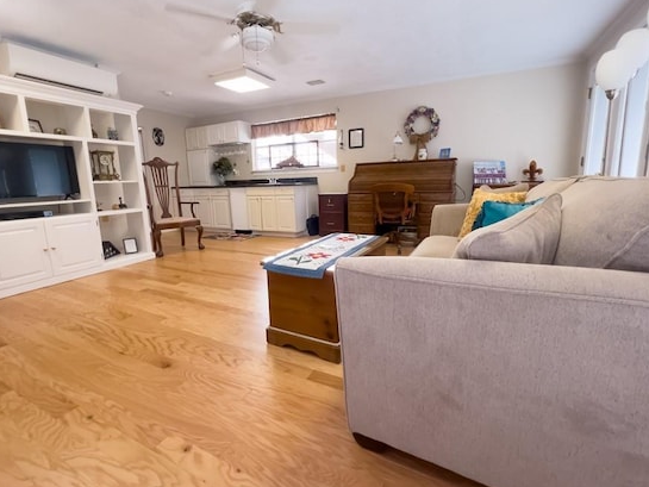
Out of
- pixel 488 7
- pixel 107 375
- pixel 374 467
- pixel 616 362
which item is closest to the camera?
pixel 616 362

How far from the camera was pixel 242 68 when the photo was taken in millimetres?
2955

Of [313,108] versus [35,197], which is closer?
[35,197]

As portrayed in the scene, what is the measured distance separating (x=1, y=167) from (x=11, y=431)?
252cm

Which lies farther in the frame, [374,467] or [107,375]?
[107,375]

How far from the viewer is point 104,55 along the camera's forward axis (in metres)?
2.90

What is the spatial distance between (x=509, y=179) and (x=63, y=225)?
16.8 feet

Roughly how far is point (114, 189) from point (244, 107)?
2755mm

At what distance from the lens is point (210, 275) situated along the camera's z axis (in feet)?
9.49

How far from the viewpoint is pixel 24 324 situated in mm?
1920

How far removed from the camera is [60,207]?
10.2 feet

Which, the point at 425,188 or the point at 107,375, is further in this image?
the point at 425,188

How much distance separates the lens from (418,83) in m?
4.30

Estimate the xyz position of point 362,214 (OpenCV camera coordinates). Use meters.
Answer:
(0.51, -0.40, 4.23)

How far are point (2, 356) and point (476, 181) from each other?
4682 mm

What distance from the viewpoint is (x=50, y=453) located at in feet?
3.30

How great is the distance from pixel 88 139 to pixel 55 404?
2715 millimetres

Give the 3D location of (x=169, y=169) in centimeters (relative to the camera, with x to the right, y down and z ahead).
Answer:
(-288, -138, 551)

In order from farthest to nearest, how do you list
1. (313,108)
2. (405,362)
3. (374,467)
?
(313,108) > (374,467) > (405,362)

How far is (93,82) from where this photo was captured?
3.01 metres

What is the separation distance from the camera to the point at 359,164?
4.48 m

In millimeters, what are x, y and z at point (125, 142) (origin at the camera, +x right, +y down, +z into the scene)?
(-2217, -1130, 3274)

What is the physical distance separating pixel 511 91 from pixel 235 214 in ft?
14.2
